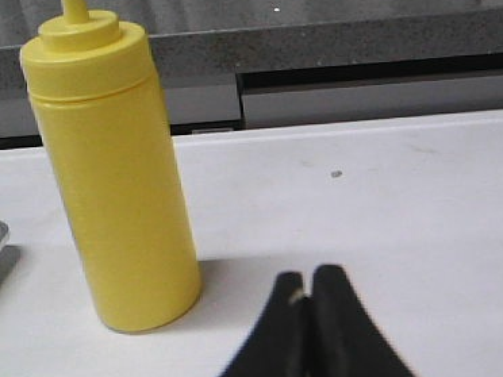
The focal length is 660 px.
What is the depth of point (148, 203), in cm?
35.1
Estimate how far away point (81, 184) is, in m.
0.33
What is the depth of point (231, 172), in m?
0.53
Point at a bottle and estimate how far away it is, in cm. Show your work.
Location: (95, 95)
Edges: (40, 134), (163, 100)
Size in pixels = √((163 - 40)² + (134 - 100)²) = 128 px
Real size ≈ 6.1 cm
Depth = focal length · real size / size in pixels = 660 · 6.1 / 128 = 31.5 cm
